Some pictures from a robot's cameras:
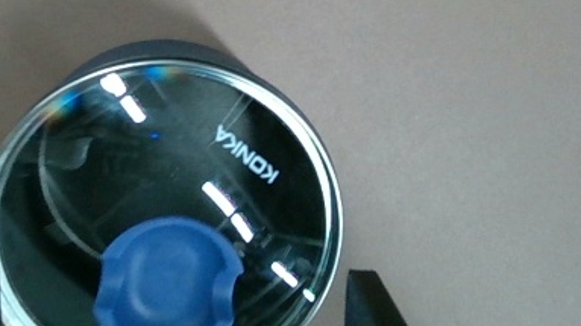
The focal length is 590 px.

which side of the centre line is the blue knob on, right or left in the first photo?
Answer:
left
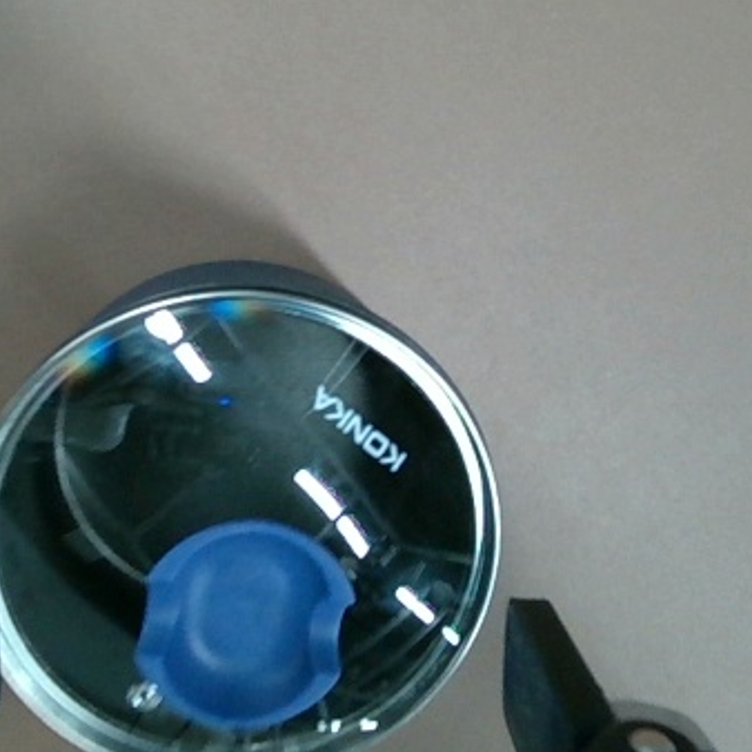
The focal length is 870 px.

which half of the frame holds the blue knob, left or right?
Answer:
left
